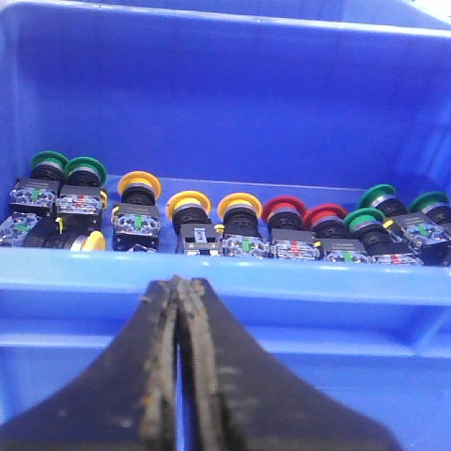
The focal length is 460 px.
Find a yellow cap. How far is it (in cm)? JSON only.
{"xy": [184, 197], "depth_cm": 38.8}
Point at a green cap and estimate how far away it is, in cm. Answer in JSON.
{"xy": [430, 197], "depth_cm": 41.7}
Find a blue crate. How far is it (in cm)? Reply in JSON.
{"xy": [316, 110], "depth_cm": 43.7}
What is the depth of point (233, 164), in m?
0.47
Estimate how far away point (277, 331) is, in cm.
14.6
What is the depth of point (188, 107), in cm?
43.4
